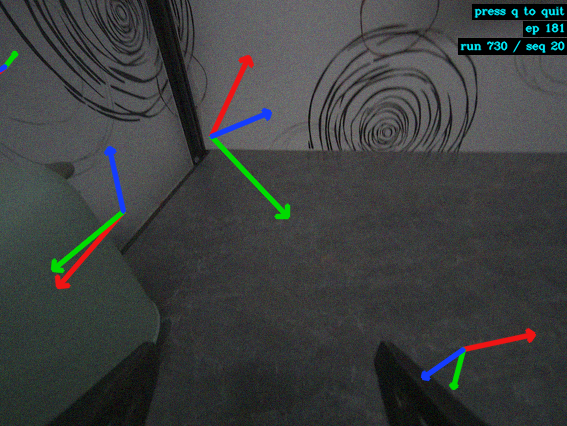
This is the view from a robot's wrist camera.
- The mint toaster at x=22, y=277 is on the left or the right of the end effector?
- The answer is left.
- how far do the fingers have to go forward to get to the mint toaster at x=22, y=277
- About 0.027 m along the axis.
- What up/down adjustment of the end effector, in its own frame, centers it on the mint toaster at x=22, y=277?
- 0.012 m up.
